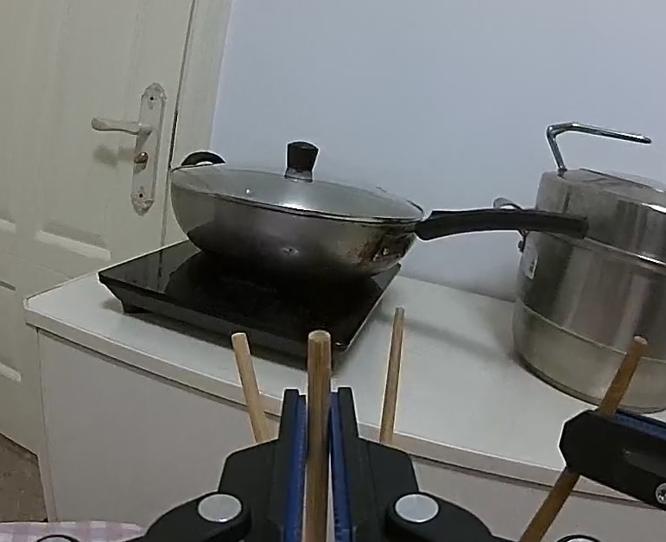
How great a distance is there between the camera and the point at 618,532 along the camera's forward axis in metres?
0.392

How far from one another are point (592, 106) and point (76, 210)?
1023 mm

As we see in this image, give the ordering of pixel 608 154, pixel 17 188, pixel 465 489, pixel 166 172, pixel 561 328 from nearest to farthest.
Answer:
pixel 465 489
pixel 561 328
pixel 608 154
pixel 166 172
pixel 17 188

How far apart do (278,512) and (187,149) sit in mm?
940

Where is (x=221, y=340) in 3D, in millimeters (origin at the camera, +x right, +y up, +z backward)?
(-113, -70, -533)

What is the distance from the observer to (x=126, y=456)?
0.512 m

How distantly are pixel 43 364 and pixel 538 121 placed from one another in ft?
2.553

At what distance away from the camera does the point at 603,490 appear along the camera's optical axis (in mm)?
389

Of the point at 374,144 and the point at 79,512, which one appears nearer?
the point at 79,512

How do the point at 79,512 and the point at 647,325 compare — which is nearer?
the point at 647,325

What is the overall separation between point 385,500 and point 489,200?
0.807 metres

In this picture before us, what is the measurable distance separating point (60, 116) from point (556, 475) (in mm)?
1117

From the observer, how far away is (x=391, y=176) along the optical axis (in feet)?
2.856

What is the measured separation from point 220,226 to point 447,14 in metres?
0.529

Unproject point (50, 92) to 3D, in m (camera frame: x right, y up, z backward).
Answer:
(-0.619, 0.393, -1.013)

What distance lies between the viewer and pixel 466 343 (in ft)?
2.122

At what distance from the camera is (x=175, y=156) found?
0.954m

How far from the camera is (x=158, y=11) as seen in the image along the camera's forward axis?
90.3 cm

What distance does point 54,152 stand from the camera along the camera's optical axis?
3.420 ft

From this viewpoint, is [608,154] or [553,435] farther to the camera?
[608,154]

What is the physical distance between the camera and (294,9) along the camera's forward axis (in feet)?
2.778

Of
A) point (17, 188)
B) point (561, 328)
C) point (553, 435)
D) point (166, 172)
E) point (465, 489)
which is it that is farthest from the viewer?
point (17, 188)

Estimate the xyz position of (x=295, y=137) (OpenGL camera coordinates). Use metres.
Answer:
(-0.063, 0.230, -0.897)
